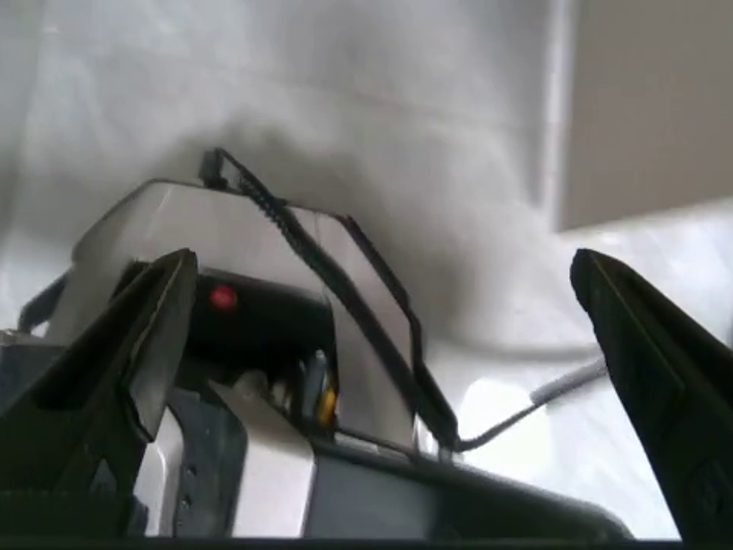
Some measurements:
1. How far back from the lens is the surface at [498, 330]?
Roughly 29 inches.
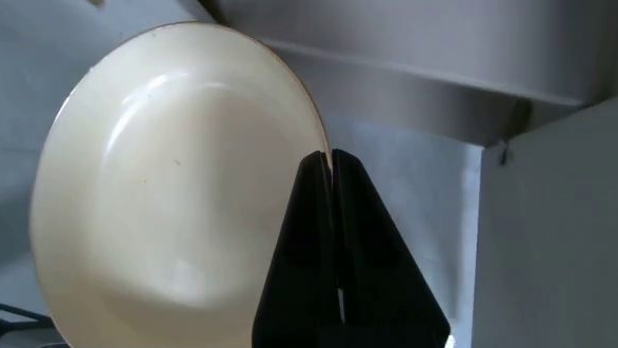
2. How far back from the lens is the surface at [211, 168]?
Roughly 6 inches.
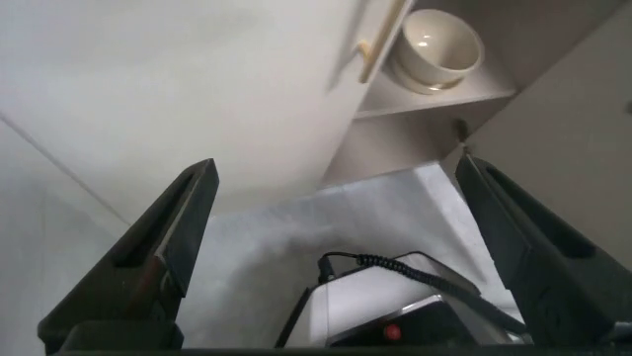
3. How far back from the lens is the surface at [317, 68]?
Roughly 15 inches.
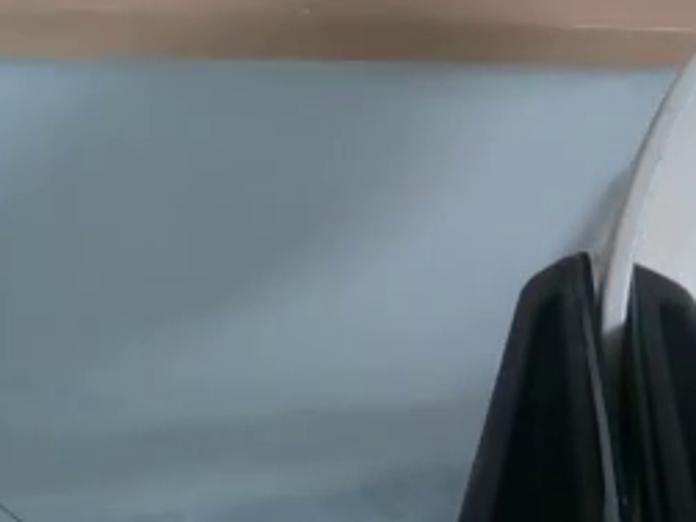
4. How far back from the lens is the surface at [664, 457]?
Roughly 3 inches.
